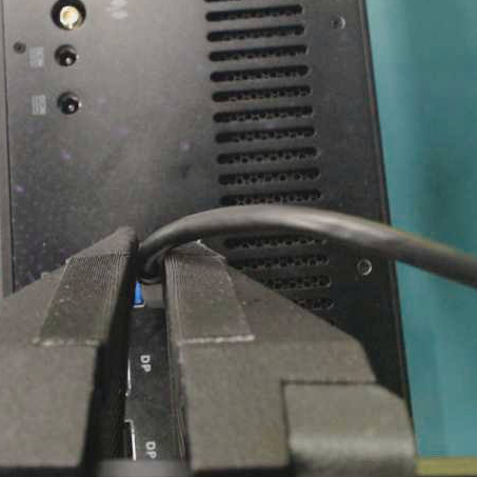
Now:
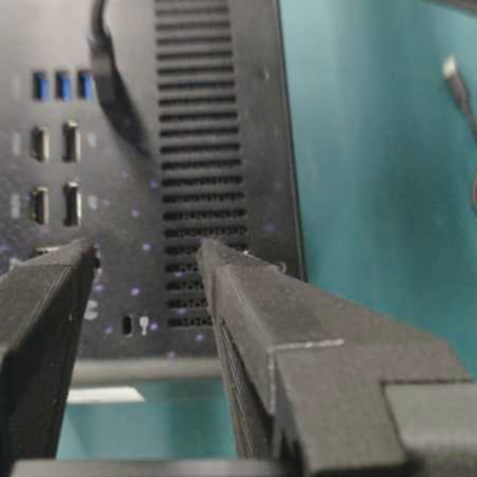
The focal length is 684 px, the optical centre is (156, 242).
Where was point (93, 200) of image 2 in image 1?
[152, 445]
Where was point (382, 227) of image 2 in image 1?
[454, 289]
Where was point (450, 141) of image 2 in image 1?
out of view
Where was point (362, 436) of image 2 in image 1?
on the gripper
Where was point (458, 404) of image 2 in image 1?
on the gripper
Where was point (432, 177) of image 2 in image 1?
out of view
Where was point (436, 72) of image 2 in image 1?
out of view
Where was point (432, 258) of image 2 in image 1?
out of view
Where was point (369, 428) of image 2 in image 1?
on the gripper
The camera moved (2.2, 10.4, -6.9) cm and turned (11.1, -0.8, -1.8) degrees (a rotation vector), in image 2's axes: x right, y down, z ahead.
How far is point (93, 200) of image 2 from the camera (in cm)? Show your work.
In image 1: (152, 445)
Lens distortion: small
Without the rotation = (152, 445) rotated by (-11.1, 0.8, 1.8) degrees = (153, 600)
Shift in y = 600 − 200 = 400 px
Pixels from centre = 600 − 242 = 358 px
Depth = (focal length × move down − pixels from centre × move ahead) ÷ shift = (684 × 10.4 − 358 × (-6.9)) ÷ 400 = (7113.6 − (-2470.2)) ÷ 400 = 9583.8 ÷ 400 = 24.0 cm
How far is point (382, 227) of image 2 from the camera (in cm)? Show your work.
In image 1: (454, 289)
Lens distortion: small
Without the rotation = (454, 289) rotated by (-11.1, 0.8, 1.8) degrees = (472, 436)
Shift in y = 436 − 227 = 209 px
Pixels from centre = 436 − 242 = 194 px
Depth = (focal length × move down − pixels from centre × move ahead) ÷ shift = (684 × 10.4 − 194 × (-6.9)) ÷ 209 = (7113.6 − (-1338.6)) ÷ 209 = 8452.2 ÷ 209 = 40.4 cm
